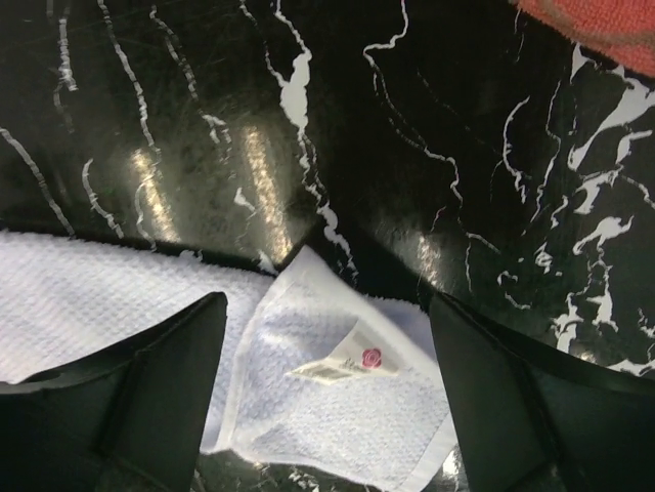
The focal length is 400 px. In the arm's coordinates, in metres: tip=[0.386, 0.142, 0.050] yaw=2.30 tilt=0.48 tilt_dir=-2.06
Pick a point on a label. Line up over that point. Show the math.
Label: pixel (358, 358)
Spot straight below the gripper: (343, 255)
Error right in the picture ~ 0.012 m
Error up in the picture ~ -0.032 m
Picture right, in the arm's axes = (cos(yaw), sin(yaw)) = (cos(2.30), sin(2.30)) = (-0.666, 0.746)
Picture up, in the arm's axes = (-sin(yaw), cos(yaw)) = (-0.746, -0.666)
Move = error right * picture right + error up * picture up = 0.012 * (-0.666, 0.746) + (-0.032) * (-0.746, -0.666) = (0.016, 0.030) m
New position = tip + move = (0.386, 0.142) + (0.016, 0.030) = (0.402, 0.172) m
Distance to move = sqrt(0.016**2 + 0.030**2) = 0.034 m
Lined up before the move (within 0.02 m)? 0.034 >= 0.02, so no
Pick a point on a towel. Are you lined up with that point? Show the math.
Towel: pixel (617, 28)
Spot straight below the gripper: (343, 255)
Error right in the picture ~ 0.084 m
Error up in the picture ~ 0.090 m
Picture right, in the arm's axes = (cos(yaw), sin(yaw)) = (cos(2.30), sin(2.30)) = (-0.666, 0.746)
Picture up, in the arm's axes = (-sin(yaw), cos(yaw)) = (-0.746, -0.666)
Move = error right * picture right + error up * picture up = 0.084 * (-0.666, 0.746) + 0.090 * (-0.746, -0.666) = (-0.123, 0.003) m
New position = tip + move = (0.386, 0.142) + (-0.123, 0.003) = (0.263, 0.145) m
Distance to move = sqrt((-0.123)**2 + 0.003**2) = 0.123 m
Lined up (within 0.02 m)? 0.123 >= 0.02, so no
